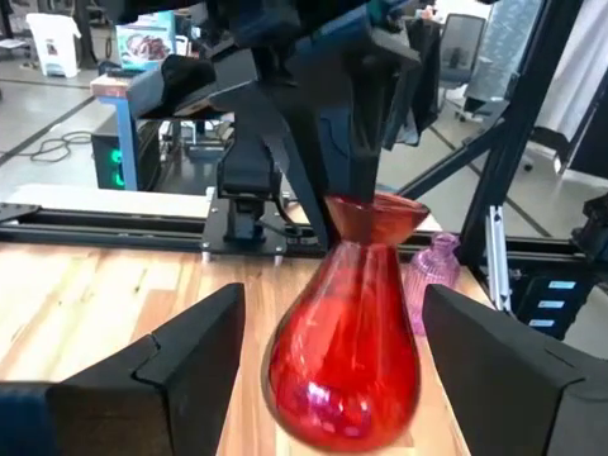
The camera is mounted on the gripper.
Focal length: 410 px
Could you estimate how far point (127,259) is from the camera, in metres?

0.590 m

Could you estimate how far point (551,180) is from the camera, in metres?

3.617 m

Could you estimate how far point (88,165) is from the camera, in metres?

2.881 m

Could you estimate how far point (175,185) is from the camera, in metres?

2.331 m

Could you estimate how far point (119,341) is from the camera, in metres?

0.459 m

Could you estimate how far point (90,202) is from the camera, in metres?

0.704 m

